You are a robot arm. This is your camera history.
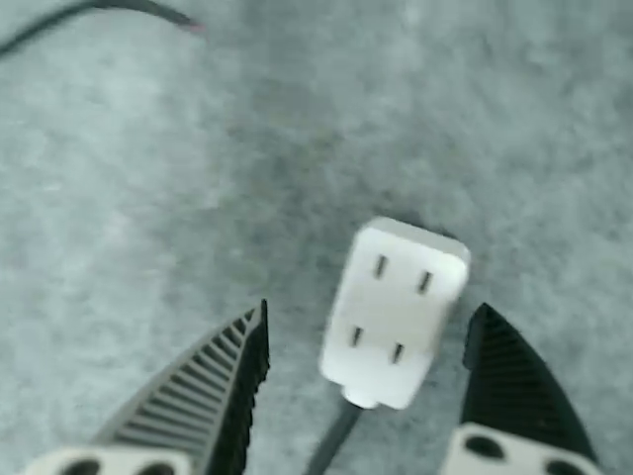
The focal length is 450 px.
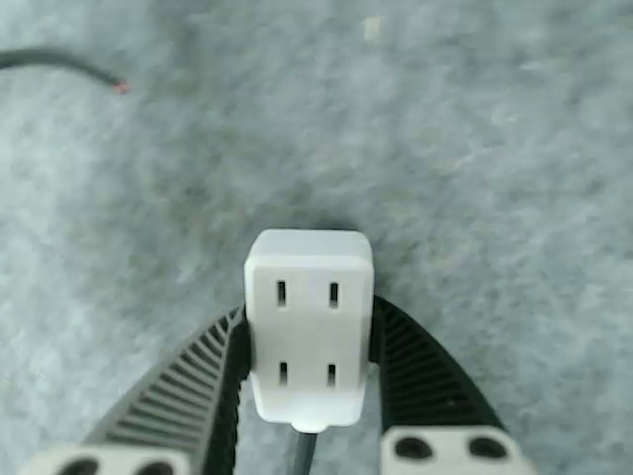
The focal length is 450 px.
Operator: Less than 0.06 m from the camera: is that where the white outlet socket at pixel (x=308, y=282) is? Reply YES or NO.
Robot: NO
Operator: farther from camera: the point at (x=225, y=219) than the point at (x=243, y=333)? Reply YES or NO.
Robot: YES
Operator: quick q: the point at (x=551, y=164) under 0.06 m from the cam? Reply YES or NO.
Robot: NO
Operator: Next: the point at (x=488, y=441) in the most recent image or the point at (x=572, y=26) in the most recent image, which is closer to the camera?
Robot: the point at (x=488, y=441) in the most recent image
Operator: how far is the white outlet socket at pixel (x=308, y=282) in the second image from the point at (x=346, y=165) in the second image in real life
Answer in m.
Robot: 0.037 m
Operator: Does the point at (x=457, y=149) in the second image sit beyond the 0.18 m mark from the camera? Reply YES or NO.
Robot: NO
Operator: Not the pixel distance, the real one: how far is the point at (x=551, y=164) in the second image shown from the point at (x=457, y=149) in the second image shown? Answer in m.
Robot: 0.024 m
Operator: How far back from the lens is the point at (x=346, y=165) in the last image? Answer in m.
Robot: 0.125 m
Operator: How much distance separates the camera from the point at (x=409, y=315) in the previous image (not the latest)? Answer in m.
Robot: 0.123 m
